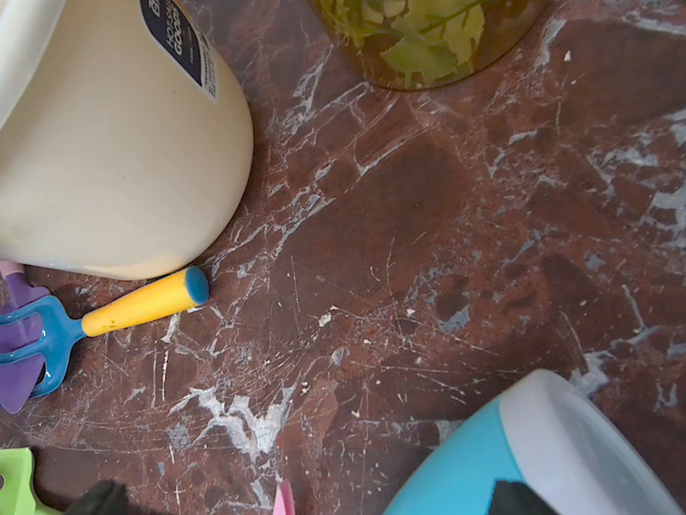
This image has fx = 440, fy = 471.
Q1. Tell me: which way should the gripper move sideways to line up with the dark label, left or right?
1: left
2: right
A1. 1

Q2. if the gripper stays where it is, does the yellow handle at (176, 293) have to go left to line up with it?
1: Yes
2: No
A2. 2

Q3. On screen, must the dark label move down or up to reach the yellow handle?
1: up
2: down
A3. 2

